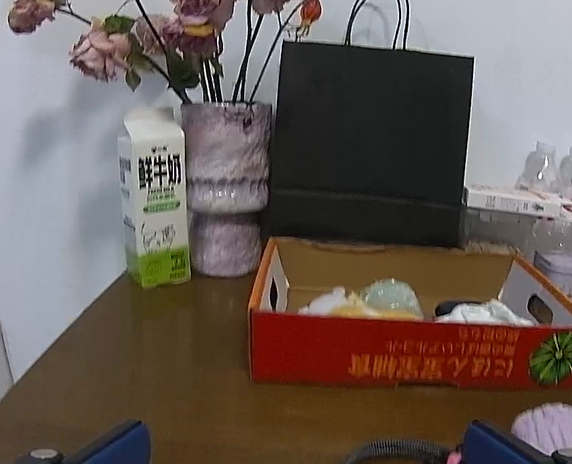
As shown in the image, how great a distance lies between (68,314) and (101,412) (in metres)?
0.548

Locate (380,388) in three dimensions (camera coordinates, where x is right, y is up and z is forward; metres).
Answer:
(0.085, -0.140, 0.422)

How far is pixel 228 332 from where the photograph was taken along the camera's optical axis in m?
0.525

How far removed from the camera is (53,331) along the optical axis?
87.1cm

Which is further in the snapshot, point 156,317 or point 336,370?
point 156,317

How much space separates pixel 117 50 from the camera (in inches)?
20.51

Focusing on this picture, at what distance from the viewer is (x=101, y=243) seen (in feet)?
2.673

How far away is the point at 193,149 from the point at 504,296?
1.501 ft

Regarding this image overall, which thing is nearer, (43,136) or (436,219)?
(436,219)

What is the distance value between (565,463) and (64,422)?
1.238 ft

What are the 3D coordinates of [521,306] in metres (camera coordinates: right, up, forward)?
(0.293, -0.086, 0.559)

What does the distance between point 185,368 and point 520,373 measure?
1.046ft

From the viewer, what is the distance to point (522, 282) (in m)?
0.574

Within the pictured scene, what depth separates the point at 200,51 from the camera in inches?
21.94

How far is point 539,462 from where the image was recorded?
0.090m

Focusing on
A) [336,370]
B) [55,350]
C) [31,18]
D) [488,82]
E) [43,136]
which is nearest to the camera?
[336,370]

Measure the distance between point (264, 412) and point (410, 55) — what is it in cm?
47.2

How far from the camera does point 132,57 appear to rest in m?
0.569

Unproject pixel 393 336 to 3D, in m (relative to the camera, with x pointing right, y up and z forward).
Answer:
(0.091, -0.088, 0.405)

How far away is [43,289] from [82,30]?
1.559 ft

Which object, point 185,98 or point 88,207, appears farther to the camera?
point 88,207

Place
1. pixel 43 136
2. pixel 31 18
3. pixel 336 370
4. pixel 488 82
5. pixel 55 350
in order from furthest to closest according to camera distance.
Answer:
pixel 43 136, pixel 488 82, pixel 31 18, pixel 55 350, pixel 336 370

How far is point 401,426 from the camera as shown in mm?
369
